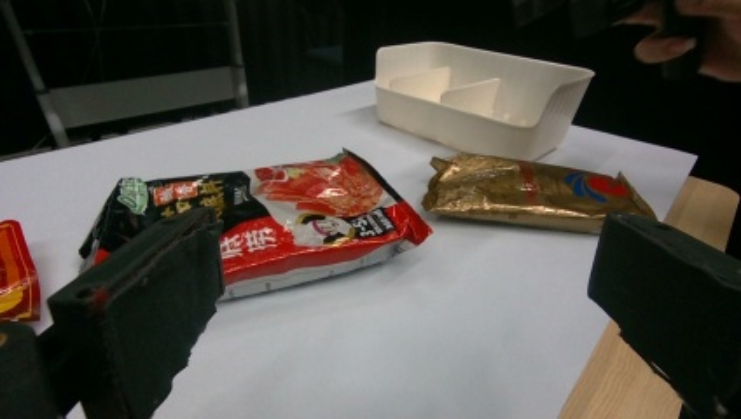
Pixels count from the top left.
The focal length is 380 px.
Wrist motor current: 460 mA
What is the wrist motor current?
The wrist motor current is 460 mA.
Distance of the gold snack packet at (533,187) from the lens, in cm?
32.1cm.
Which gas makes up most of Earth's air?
Nitrogen
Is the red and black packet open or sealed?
It looks sealed
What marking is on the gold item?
A blue and red logo
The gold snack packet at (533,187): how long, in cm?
18.5cm.
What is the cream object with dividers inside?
Bin
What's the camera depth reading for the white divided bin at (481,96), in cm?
48.7cm.
